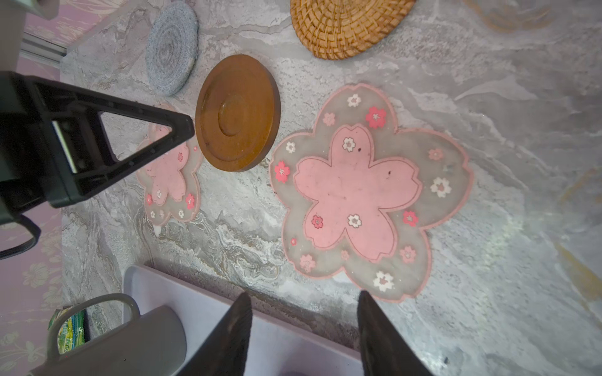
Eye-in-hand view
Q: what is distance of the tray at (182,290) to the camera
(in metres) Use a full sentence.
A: The camera sees the tray at (182,290) at a depth of 0.267 m.
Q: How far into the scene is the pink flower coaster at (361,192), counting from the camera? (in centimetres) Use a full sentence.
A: The estimated depth of the pink flower coaster at (361,192) from the camera is 16.4 cm.
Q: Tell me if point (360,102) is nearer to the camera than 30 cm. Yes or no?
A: yes
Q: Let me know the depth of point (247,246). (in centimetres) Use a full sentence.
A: In camera coordinates, point (247,246) has a depth of 22.1 cm.
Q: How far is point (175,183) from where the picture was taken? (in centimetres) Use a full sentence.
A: Point (175,183) is at a depth of 27.4 cm.
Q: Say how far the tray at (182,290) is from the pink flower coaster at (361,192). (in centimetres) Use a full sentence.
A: The straight-line distance between the tray at (182,290) and the pink flower coaster at (361,192) is 25.4 cm.
